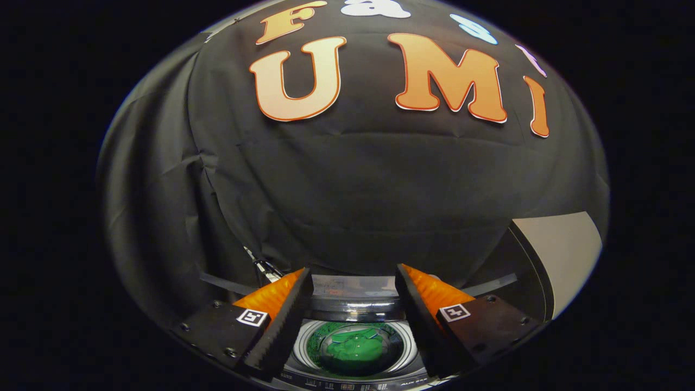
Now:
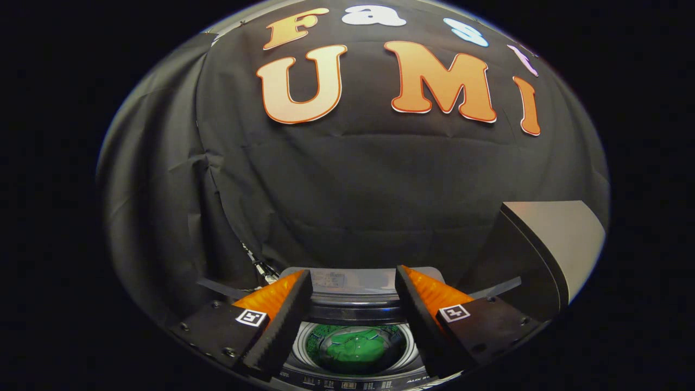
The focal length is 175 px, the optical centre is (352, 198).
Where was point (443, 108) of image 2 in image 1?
[451, 106]
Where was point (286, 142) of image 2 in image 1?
[283, 140]
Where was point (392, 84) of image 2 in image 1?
[396, 80]
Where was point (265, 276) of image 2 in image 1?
[265, 273]
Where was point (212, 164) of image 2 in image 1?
[206, 164]
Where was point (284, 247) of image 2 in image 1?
[284, 246]
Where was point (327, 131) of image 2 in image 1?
[326, 129]
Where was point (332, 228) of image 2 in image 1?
[332, 228]
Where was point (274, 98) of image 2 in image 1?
[268, 94]
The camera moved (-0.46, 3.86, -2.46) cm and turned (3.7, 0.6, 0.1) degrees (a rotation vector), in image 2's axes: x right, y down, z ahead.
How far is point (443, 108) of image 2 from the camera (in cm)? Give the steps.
Match in image 1: (451, 106)
Lens distortion: too large to triangulate
Depth ≈ 39.2 cm
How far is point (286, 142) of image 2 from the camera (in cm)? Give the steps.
Match in image 1: (283, 140)
Lens distortion: too large to triangulate
Depth ≈ 51.7 cm
